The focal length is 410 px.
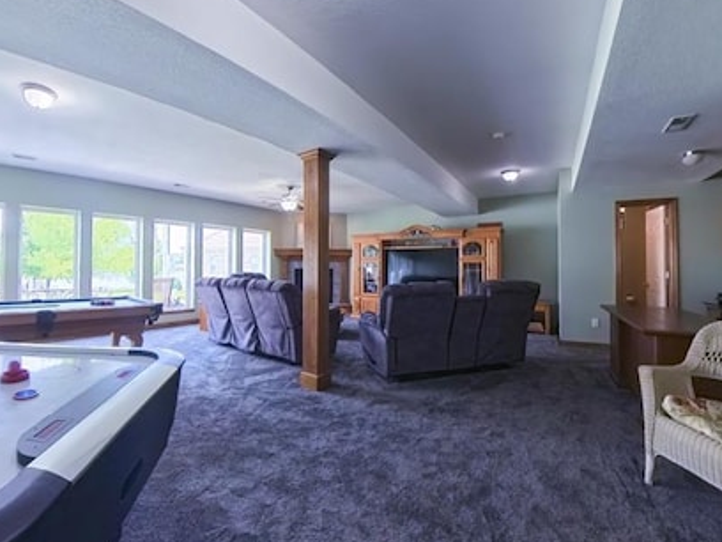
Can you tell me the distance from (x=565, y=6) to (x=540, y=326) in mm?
5401

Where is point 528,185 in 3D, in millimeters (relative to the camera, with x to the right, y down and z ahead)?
(2534, -1332, 6585)

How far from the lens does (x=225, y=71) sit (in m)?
2.02

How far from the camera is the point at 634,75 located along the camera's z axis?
2.26m

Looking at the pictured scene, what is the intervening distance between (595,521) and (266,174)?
16.4 ft

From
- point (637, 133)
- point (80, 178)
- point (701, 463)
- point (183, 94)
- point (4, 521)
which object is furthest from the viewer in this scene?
point (80, 178)

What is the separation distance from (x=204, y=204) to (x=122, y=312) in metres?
4.14

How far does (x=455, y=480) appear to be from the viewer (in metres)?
2.16

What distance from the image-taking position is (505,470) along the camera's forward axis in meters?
2.29

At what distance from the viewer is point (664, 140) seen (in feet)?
11.3

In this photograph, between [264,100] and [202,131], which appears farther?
[202,131]

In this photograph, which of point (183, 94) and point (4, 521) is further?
point (183, 94)

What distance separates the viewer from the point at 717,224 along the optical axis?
16.6 ft

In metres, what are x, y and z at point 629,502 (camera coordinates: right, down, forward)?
(1.22, 1.06, 2.03)

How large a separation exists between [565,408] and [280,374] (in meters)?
2.47

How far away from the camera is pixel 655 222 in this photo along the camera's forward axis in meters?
6.35

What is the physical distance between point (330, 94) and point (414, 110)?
0.96 meters

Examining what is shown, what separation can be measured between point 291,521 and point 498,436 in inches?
59.1

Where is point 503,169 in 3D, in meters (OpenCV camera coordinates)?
(1.79, -1.31, 5.44)

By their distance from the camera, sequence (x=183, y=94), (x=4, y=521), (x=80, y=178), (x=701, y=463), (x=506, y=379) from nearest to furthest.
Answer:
1. (x=4, y=521)
2. (x=701, y=463)
3. (x=183, y=94)
4. (x=506, y=379)
5. (x=80, y=178)

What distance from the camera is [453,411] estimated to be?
3.14 m

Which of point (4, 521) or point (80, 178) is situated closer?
point (4, 521)

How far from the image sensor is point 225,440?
2534 millimetres
